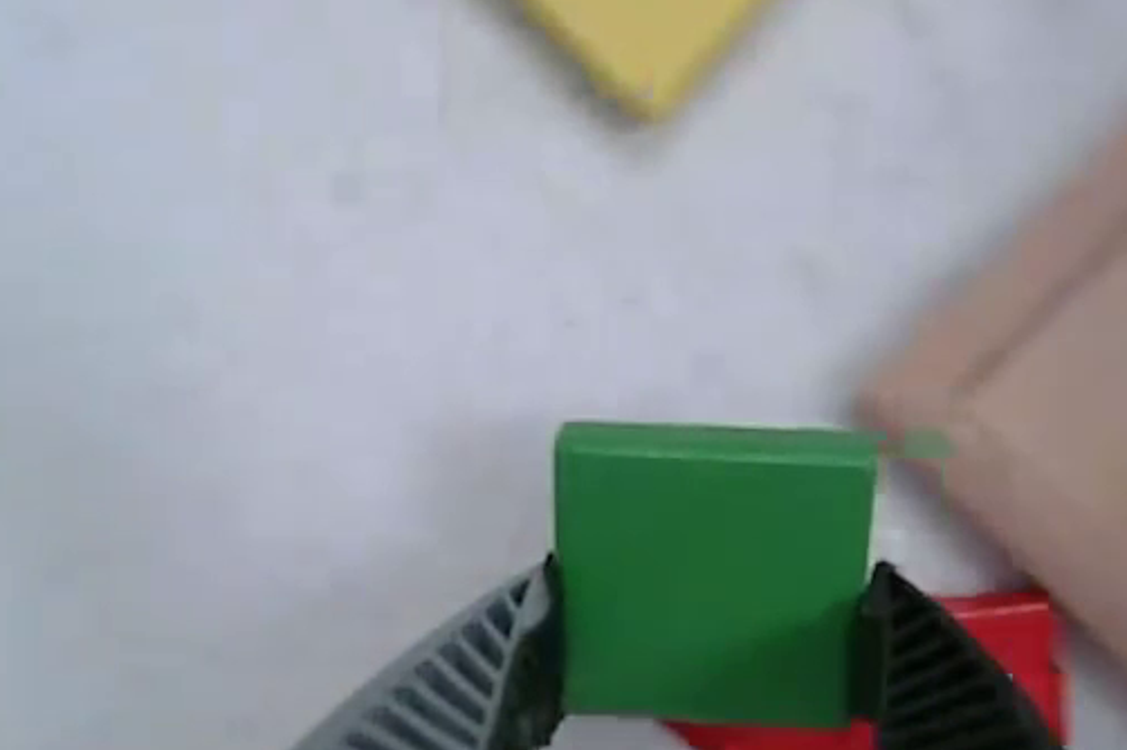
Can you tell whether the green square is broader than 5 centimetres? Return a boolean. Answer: false
